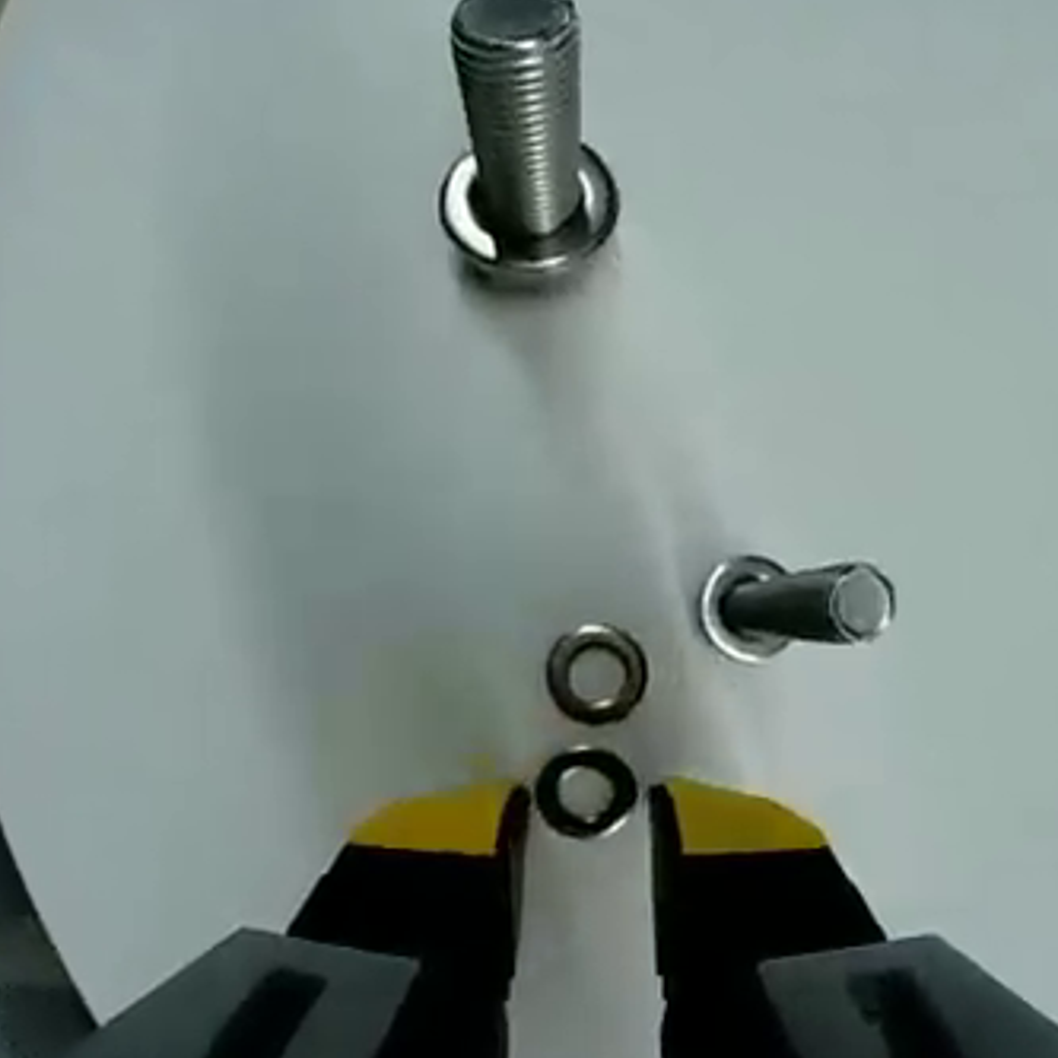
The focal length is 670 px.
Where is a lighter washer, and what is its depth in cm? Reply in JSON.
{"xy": [598, 671], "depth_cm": 12.6}
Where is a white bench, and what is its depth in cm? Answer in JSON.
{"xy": [1024, 144], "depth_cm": 15.1}
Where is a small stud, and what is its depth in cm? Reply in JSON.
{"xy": [795, 608], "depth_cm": 8.2}
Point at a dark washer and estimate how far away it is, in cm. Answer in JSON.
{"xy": [589, 795], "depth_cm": 12.2}
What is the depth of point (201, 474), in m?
0.135
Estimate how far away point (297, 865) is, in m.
0.119
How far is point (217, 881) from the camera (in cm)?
11.8
